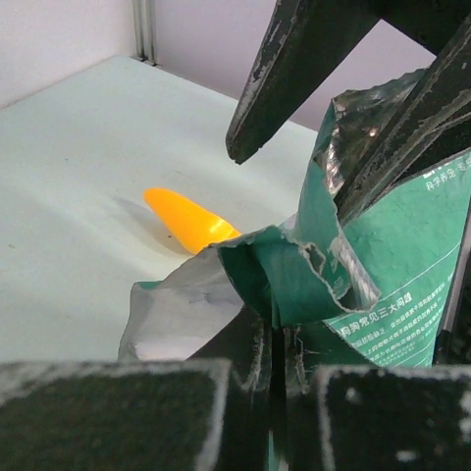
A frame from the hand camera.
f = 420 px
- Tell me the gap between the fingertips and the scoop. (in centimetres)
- 36.8 cm
